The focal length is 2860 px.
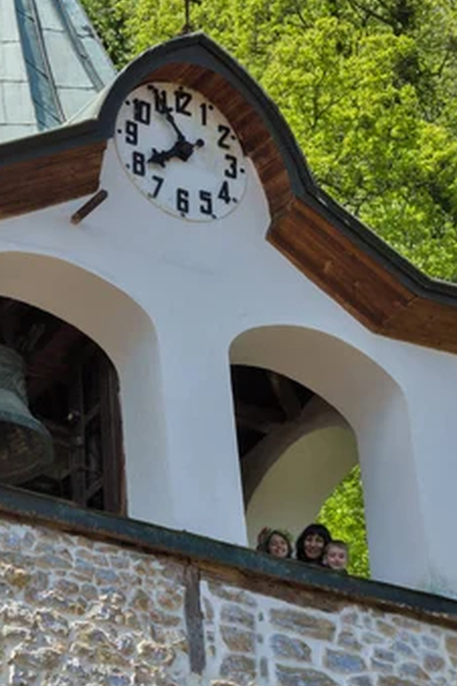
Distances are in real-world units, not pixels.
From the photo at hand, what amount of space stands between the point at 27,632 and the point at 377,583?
6.60 feet

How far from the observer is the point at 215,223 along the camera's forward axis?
49.8ft

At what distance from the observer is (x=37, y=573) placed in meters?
13.4

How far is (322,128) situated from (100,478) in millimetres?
8759

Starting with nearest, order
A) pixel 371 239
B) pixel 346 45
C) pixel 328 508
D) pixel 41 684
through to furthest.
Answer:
pixel 41 684
pixel 371 239
pixel 328 508
pixel 346 45

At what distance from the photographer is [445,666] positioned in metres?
14.4

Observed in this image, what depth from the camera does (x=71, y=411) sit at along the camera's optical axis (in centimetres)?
1555

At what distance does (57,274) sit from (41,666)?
236 centimetres

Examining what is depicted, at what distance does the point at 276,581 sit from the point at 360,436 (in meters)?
1.80

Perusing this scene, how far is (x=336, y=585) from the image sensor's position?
46.5ft

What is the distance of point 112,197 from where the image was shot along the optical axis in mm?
14880

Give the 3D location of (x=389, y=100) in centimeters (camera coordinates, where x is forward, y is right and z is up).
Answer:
(2359, 133, 200)

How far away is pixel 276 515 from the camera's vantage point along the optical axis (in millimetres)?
16562

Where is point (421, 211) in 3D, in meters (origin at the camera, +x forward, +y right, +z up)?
(22.59, 1.52, 1.04)

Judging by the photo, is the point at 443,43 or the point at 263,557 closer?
the point at 263,557

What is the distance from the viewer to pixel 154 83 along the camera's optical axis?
50.1ft

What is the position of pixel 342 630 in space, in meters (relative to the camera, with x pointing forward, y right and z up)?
(14.16, 0.56, -1.42)

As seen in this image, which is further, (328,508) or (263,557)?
(328,508)

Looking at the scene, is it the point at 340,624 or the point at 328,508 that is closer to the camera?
the point at 340,624

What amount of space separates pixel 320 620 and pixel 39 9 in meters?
4.36

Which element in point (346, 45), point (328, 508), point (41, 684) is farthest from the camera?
point (346, 45)

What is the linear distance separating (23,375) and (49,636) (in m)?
2.19

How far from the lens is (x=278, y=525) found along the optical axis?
16.6 meters
